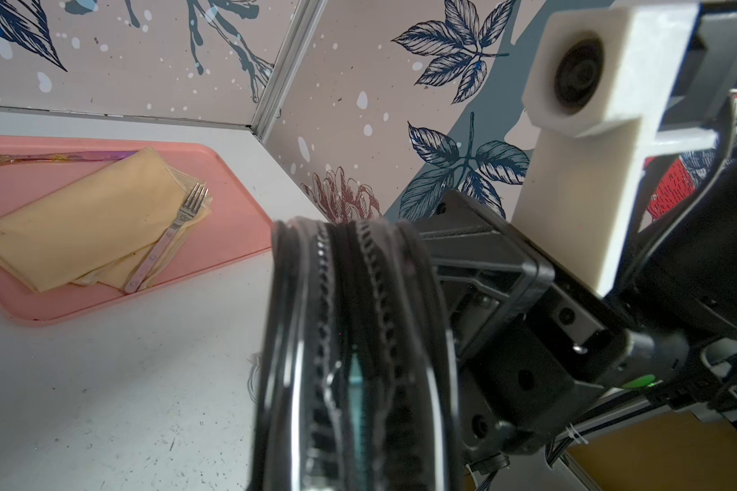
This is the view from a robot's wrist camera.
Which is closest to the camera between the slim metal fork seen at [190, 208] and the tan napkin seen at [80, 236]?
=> tan napkin
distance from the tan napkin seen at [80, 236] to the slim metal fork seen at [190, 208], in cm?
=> 15.4
